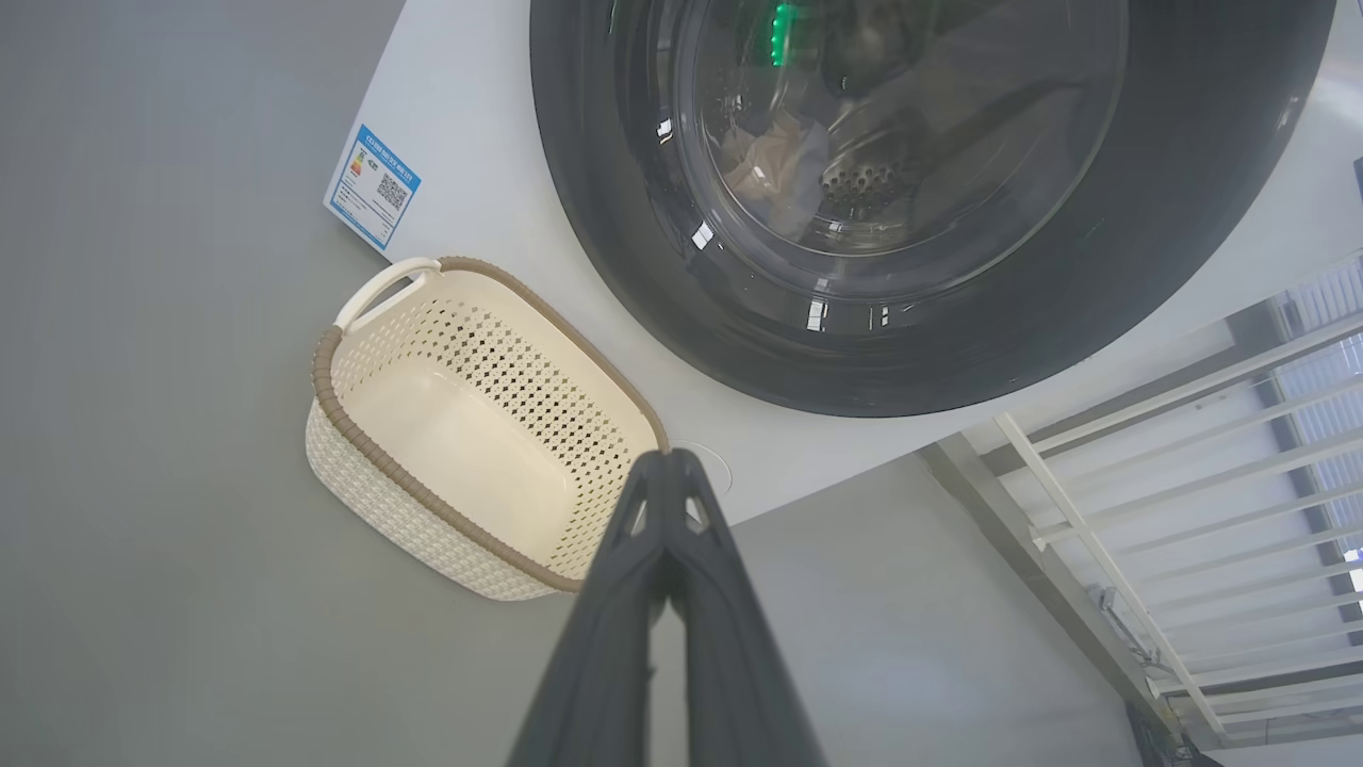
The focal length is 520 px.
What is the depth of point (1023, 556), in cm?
133.2
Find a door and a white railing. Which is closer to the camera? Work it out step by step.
Door: at (1171, 212), depth ≈ 30.5 cm
White railing: at (1086, 536), depth ≈ 132.1 cm
Compare the depths: 30.5 < 132.1
Answer: door
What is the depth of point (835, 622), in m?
0.781
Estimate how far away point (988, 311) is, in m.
0.375
